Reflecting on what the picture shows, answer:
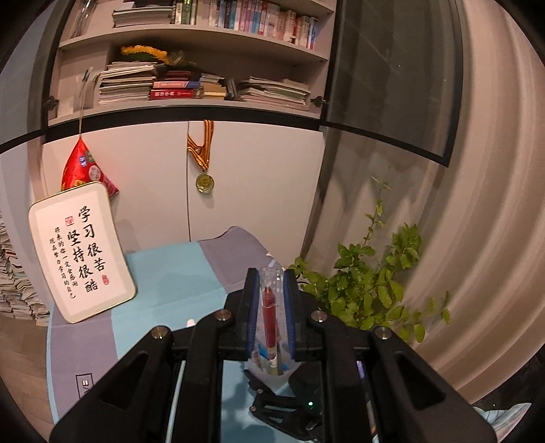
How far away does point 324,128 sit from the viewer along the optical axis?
0.776 metres

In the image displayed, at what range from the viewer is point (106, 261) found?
301 mm

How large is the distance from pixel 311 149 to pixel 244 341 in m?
0.814

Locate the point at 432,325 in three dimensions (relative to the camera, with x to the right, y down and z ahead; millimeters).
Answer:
(573, 372, 520)

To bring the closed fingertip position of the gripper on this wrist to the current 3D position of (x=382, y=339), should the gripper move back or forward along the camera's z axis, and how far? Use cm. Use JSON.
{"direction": "back", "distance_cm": 6.8}

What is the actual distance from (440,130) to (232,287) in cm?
70.1

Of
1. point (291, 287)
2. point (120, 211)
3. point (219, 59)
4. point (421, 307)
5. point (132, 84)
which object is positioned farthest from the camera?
point (219, 59)

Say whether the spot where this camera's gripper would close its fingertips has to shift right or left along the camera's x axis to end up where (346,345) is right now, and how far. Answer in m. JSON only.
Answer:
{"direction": "right", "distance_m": 0.026}

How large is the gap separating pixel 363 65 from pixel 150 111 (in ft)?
2.538

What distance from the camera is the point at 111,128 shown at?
16.32 inches

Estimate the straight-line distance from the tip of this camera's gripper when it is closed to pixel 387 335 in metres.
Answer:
0.081

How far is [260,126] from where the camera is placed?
25.51 inches

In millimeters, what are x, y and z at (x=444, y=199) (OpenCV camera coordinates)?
(550, -74, 503)

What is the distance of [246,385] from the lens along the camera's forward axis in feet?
0.814

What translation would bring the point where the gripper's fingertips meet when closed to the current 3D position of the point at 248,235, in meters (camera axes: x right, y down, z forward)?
(-0.073, 0.004, 0.491)

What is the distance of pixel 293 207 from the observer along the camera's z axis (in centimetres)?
89.6

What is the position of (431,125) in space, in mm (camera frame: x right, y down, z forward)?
(465, -286, 434)

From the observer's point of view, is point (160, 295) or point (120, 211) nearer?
point (160, 295)

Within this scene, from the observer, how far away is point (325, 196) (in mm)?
973

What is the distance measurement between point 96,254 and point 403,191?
86.8 centimetres

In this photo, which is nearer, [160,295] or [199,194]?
[160,295]

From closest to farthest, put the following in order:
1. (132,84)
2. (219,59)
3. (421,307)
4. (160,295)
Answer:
(160,295), (132,84), (421,307), (219,59)

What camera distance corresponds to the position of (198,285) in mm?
416

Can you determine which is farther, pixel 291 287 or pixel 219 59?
pixel 219 59

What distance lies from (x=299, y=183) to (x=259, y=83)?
44.4cm

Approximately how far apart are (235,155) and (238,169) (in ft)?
0.165

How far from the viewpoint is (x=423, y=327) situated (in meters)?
0.521
